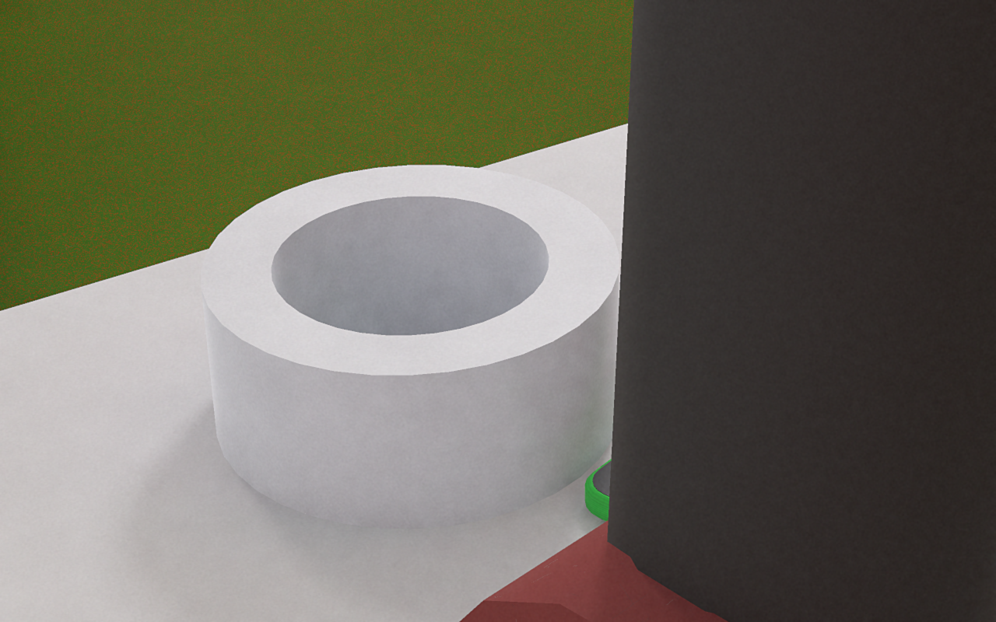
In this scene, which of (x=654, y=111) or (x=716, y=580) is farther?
(x=716, y=580)

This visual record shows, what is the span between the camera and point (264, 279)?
0.652 metres

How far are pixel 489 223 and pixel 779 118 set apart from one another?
0.377 meters

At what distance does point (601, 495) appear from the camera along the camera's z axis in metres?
0.631

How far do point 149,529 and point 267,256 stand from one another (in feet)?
0.270

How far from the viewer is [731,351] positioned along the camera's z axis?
334mm

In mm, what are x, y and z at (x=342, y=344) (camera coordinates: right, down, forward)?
(-40, 9, 623)

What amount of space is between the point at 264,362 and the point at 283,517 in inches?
1.77

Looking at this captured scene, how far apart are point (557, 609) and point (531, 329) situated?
0.265 meters

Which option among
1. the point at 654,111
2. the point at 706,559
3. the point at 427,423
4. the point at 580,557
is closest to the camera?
the point at 654,111

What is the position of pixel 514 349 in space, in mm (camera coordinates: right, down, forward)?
(4, 10, 618)

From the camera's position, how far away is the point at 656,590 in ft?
1.200

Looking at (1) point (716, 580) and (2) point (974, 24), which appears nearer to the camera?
(2) point (974, 24)

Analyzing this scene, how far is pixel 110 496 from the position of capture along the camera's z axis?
2.135 feet

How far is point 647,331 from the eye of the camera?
1.141 ft

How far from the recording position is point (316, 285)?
0.691 m

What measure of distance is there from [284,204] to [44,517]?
114 millimetres

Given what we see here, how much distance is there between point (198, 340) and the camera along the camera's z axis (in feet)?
2.357

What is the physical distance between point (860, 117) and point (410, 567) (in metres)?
0.332

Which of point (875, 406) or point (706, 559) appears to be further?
point (706, 559)

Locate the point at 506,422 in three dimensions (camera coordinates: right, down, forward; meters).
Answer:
(0.002, 0.029, 0.624)

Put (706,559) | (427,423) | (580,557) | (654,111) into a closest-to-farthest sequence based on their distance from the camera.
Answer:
1. (654,111)
2. (706,559)
3. (580,557)
4. (427,423)

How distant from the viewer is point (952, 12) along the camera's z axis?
0.300 meters
